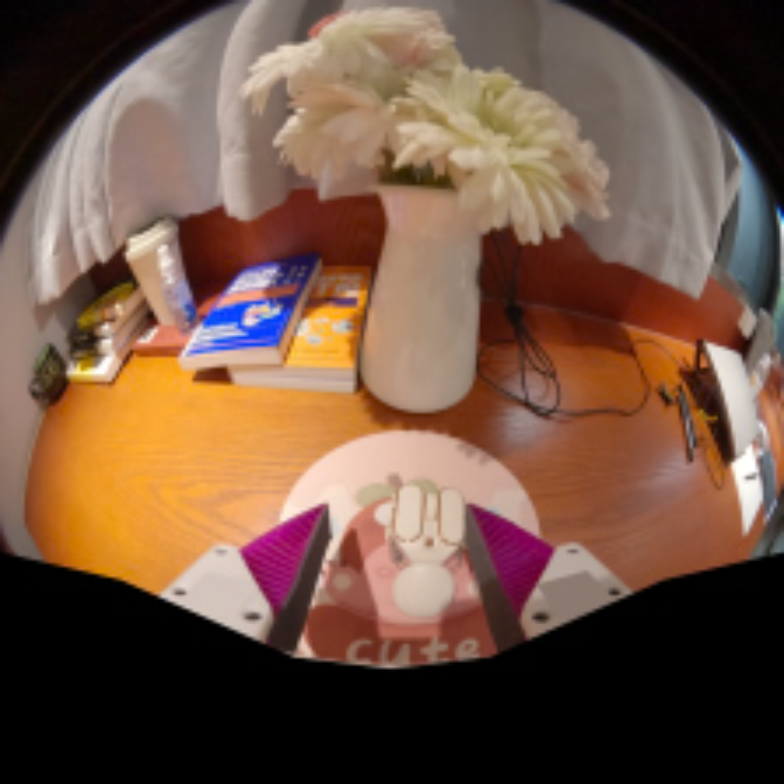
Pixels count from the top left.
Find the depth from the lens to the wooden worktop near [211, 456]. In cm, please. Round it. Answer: 27 cm
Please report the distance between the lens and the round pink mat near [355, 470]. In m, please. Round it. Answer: 0.27 m
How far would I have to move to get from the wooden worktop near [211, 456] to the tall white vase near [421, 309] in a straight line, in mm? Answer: 252 mm
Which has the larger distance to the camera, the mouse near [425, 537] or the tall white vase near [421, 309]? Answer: The tall white vase
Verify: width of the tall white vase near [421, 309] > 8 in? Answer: No
